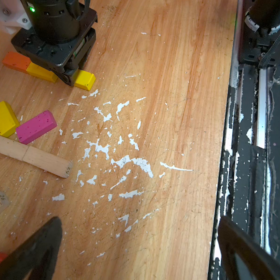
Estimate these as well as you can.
How far should you strafe to line up with the loose yellow block at (x=3, y=118)? Roughly is fine. -> left 0.24 m
In this image, how far are the gripper's fingertips from the magenta block at (x=36, y=126)? Roughly is fine. -> 0.25 m
tcp to the loose yellow block at (x=3, y=118) along the approach axis, how far
Roughly is fine. -> 0.20 m
